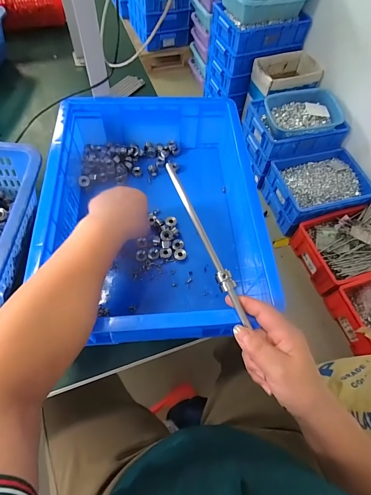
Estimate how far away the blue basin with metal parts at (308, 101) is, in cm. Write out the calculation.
Edge pixels: (266, 118), (340, 105)
Actual span ≈ 36.3 cm
Span in pixels = √((340 − 266)² + (118 − 105)²) = 75 px
Focal length ≈ 290 px
Depth = focal length × actual span / span in pixels = 290 × 36.3 / 75 = 140.4 cm
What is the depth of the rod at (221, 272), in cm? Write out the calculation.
Edge pixels: (172, 165), (248, 328)
Actual span ≈ 20.9 cm
Span in pixels = √((248 − 172)² + (328 − 165)²) = 180 px
Depth = focal length × actual span / span in pixels = 290 × 20.9 / 180 = 33.7 cm
